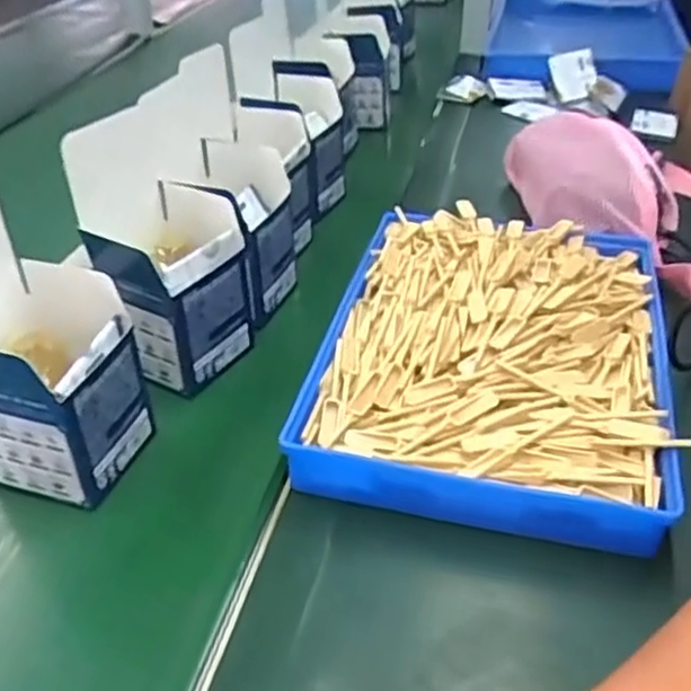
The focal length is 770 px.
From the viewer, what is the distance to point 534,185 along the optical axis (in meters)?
0.81

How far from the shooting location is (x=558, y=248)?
2.093 ft

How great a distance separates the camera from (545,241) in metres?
0.64

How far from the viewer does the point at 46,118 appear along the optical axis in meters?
1.05

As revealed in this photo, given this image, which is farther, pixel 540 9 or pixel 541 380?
pixel 540 9

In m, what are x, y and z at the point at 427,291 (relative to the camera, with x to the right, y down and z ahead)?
(0.063, -0.042, 0.591)

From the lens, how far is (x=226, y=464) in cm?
65.4

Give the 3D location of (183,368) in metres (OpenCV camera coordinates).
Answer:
(-0.118, 0.016, 0.558)

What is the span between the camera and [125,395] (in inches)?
19.44

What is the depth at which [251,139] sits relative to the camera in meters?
0.73

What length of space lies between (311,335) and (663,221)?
33.7 centimetres

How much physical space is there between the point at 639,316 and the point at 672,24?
1.04 metres

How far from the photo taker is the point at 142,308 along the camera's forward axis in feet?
1.78

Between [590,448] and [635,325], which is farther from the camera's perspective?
[635,325]

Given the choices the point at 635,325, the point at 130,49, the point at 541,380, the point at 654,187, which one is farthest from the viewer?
the point at 130,49

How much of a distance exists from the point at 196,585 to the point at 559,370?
33.7 cm

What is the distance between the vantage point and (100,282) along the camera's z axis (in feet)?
1.57

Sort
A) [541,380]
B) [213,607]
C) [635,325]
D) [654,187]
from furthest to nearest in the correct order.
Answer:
[654,187], [213,607], [635,325], [541,380]

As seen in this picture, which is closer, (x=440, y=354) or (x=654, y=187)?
(x=440, y=354)

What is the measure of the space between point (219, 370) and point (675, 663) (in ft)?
1.23

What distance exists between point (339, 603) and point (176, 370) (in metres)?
0.22

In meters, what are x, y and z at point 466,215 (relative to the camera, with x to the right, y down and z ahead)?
(0.106, -0.114, 0.676)

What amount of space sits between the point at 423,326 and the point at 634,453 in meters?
0.17
